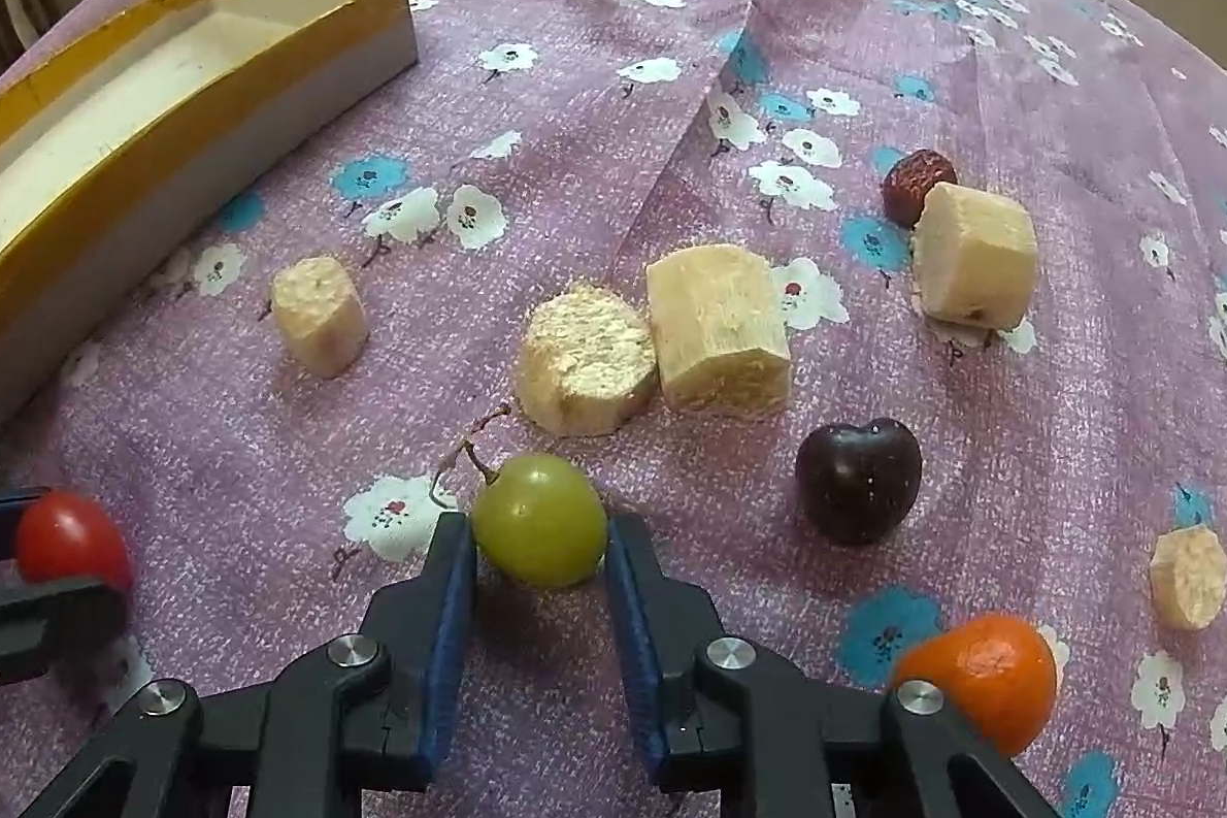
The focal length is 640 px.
the larger chunk at x=718, y=320 width across (millimeters): 28
the green grape width (real) (millimeters): 25
greater camera distance (the orange fruit, the larger chunk at x=718, y=320): larger chunk
